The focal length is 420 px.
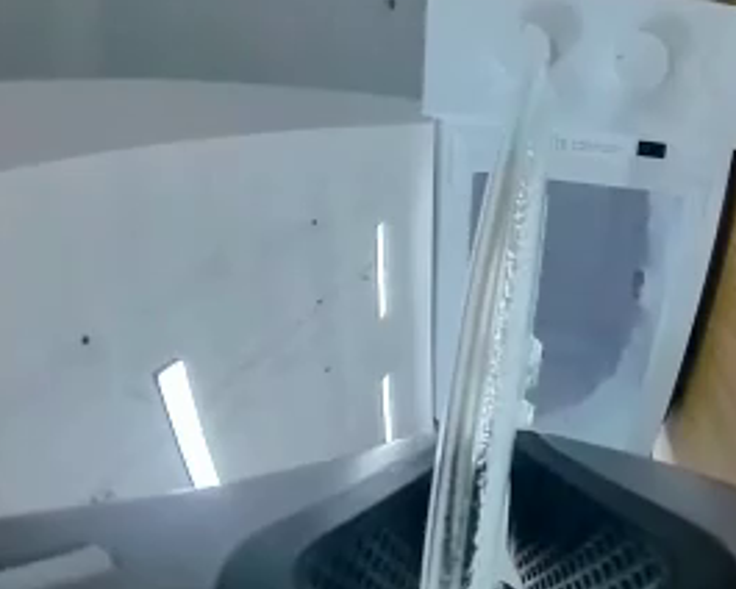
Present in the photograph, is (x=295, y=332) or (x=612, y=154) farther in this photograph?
(x=295, y=332)

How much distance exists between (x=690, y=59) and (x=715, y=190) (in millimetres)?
109

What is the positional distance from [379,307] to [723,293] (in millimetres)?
4995

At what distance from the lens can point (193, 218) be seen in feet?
9.715

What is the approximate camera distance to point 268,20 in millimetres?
2557

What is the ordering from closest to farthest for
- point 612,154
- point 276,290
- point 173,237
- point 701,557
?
1. point 701,557
2. point 612,154
3. point 173,237
4. point 276,290

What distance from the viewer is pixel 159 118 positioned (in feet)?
4.287

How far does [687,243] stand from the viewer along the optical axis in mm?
264

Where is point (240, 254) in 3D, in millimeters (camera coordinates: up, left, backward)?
(300, 1012, -3410)

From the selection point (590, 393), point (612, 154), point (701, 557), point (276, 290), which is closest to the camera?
point (701, 557)

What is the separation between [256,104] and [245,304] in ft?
6.919

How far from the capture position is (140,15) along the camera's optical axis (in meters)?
1.862

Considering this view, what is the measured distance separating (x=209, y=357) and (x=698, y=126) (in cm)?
346.5

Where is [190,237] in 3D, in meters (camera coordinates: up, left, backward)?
(0.368, 1.249, -2.982)

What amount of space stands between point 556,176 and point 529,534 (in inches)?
10.62

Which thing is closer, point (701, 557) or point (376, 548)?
point (701, 557)

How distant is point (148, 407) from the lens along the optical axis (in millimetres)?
2887

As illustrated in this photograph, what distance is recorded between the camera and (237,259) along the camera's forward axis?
3.401 m

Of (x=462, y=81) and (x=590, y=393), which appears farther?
(x=590, y=393)

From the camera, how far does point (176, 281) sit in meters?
2.959

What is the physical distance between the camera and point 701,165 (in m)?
0.232

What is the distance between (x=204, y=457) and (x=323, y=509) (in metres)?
3.071

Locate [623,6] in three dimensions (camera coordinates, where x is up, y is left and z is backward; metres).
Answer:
(0.179, -0.148, -0.186)
